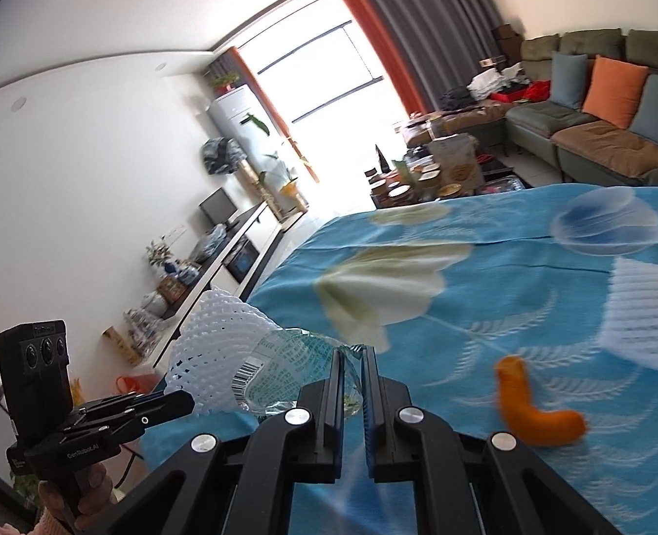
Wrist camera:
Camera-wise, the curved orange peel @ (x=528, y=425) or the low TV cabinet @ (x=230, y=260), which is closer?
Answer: The curved orange peel.
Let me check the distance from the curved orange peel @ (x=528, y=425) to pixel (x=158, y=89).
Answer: Approx. 3.84m.
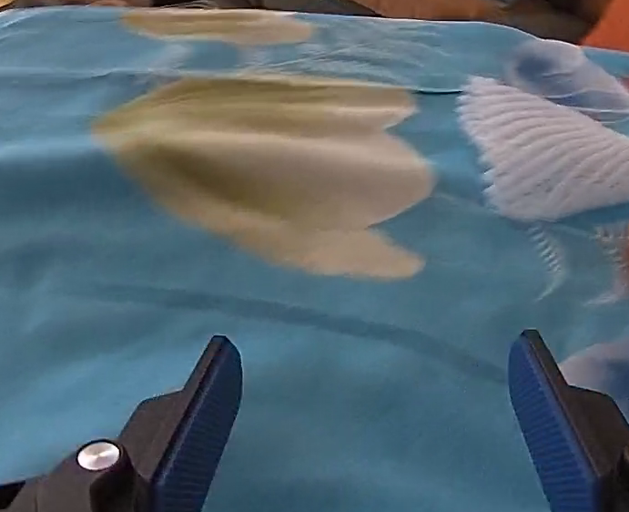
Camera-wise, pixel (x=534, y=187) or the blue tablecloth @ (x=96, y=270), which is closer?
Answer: The blue tablecloth @ (x=96, y=270).
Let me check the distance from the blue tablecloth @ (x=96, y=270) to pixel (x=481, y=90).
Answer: Approx. 0.25m.
